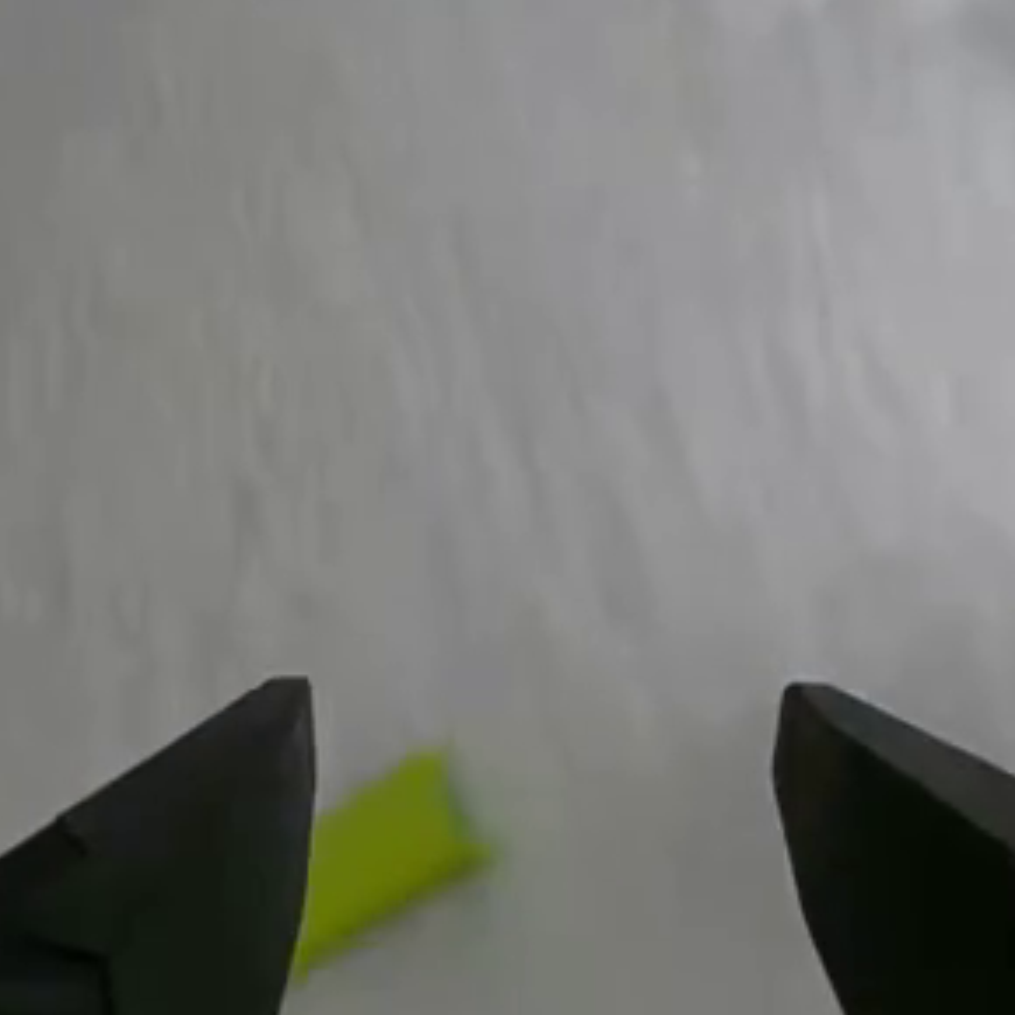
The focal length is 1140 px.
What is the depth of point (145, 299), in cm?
29.1
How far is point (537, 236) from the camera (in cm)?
24.9
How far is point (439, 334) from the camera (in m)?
0.255
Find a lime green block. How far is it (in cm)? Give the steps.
Pixel: (397, 848)
Edges: (336, 810), (397, 912)
Size in pixels = √((397 - 336)² + (912 - 810)²) = 119 px
Physical size ≈ 2.4 cm
Depth = focal length · physical size / size in pixels = 1140 · 2.4 / 119 = 23.0 cm
